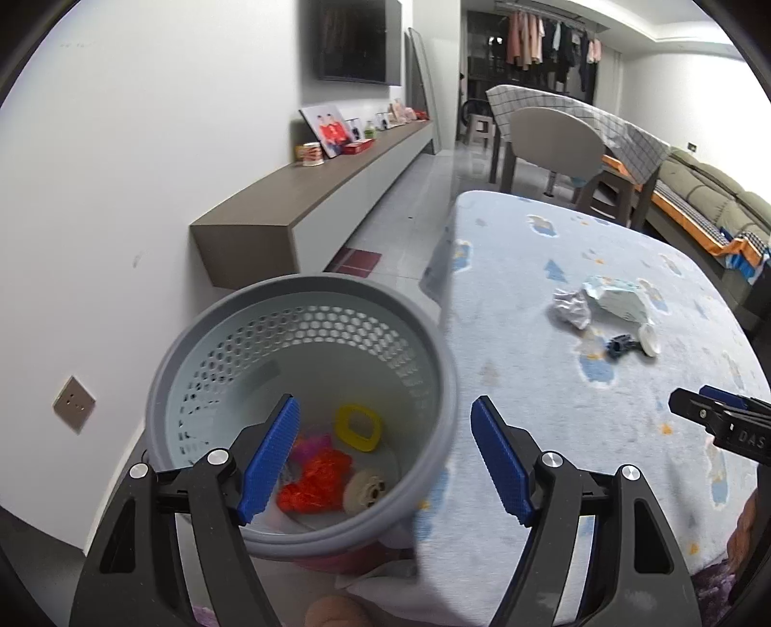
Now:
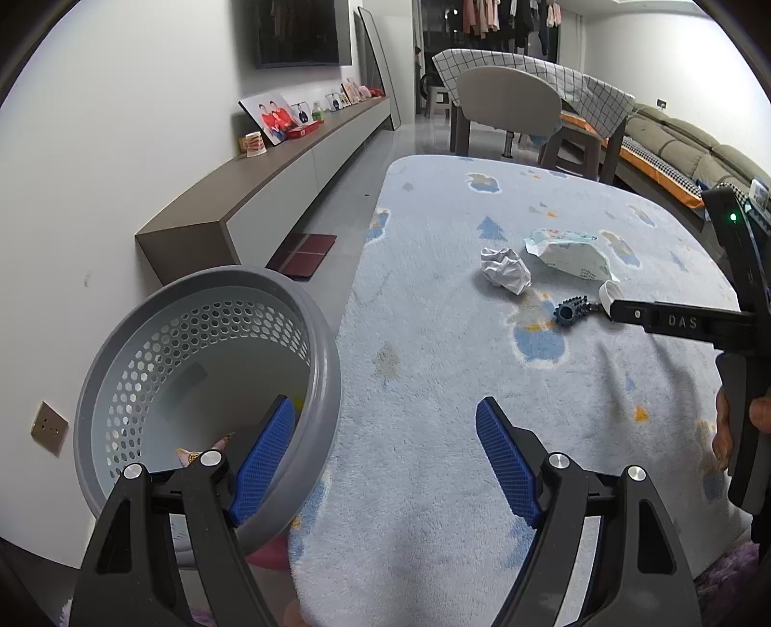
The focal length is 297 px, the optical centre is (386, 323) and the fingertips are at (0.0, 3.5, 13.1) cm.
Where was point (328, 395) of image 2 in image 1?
[456, 397]
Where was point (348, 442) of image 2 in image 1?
[466, 437]
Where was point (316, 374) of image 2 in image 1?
[447, 378]
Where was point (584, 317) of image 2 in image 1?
[627, 351]
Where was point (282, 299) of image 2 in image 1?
[393, 310]
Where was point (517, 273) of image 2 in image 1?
[582, 312]
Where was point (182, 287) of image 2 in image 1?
[276, 286]
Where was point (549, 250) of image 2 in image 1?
[605, 295]
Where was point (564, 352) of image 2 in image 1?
[613, 377]
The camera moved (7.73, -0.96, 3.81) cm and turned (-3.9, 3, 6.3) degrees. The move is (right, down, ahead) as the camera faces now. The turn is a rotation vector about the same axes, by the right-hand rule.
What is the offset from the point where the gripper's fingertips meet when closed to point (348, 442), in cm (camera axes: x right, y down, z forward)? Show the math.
In image 1: (466, 437)
Lens distortion: too large to triangulate
Depth ≈ 16.5 cm
Right of the camera ≈ -2.3 cm
Down from the camera ≈ 7.1 cm
From the fingertips = (right, down, depth) - fingertips = (-2.3, 7.1, 16.5) - (0.0, 3.5, 13.1) = (-2.3, 3.6, 3.4) cm
Would the fingertips close on that exact spot? no
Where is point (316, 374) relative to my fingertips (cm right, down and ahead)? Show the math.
In image 1: (447, 378)
Lens distortion: small
Corrected for the turn = (447, 378) rotated by (3.9, -3, -6.3) degrees = (435, 351)
Shift in x = 435 - 316 = 119 px
Pixels from centre = 435 - 386 = 49 px
Depth = (focal length * move right - pixels from centre * move ahead) / shift = (297 * 7.73 - 49 * 3.81) / 119 = (2295.81 - 186.69) / 119 = 2109.12 / 119 = 17.7 cm
Right of the camera = (x - centre x) * depth / focal length = (316 - 386) * 17.7 / 297 = -4.2 cm
Down from the camera = (y - centre y) * depth / focal length = (374 - 323) * 17.7 / 297 = 3.0 cm
From the fingertips = (right, down, depth) - fingertips = (-4.2, 3.0, 17.7) - (0.0, 3.5, 13.1) = (-4.2, -0.5, 4.6) cm
Would the fingertips close on that exact spot? no
